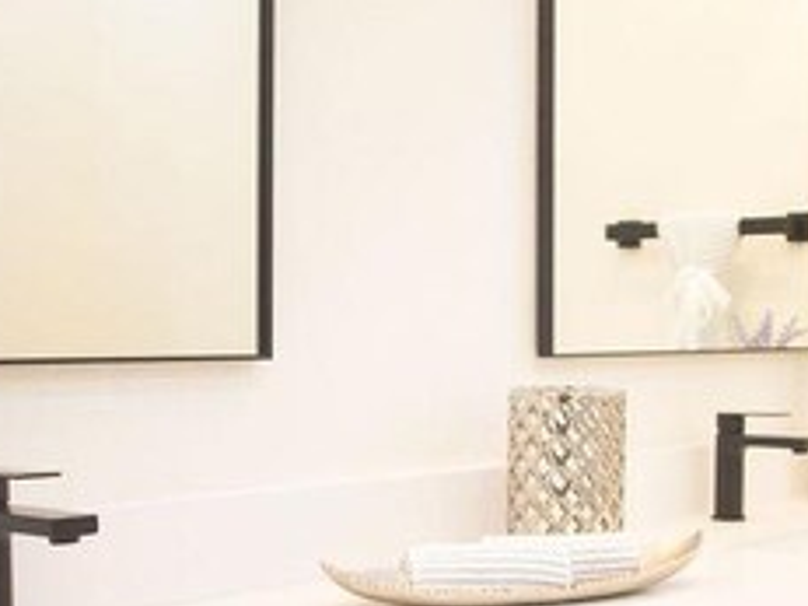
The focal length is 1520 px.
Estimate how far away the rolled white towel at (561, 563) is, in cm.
161.4
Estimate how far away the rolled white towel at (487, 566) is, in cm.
156.2
